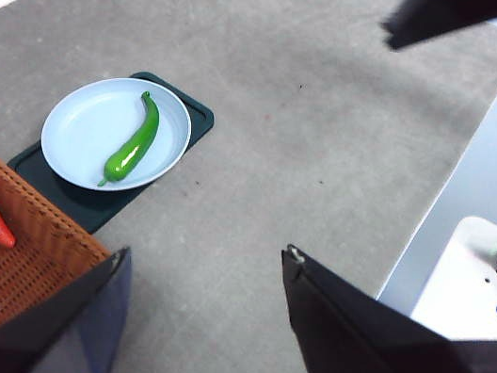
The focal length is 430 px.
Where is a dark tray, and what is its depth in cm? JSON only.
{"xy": [91, 208], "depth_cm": 53.5}
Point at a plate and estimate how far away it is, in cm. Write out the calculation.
Position in the image: (98, 117)
Edge pixels: (41, 134), (189, 134)
Size in the image = 189 − 41 = 148 px
Real size ≈ 19.9 cm
Distance from the camera = focal length × real size ÷ size in the image = 430 × 19.9 ÷ 148 = 57.8 cm
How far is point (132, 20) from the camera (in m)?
0.764
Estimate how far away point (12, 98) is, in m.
0.646
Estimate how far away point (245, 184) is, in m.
0.563
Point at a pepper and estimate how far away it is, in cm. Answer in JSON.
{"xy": [124, 159], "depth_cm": 55.9}
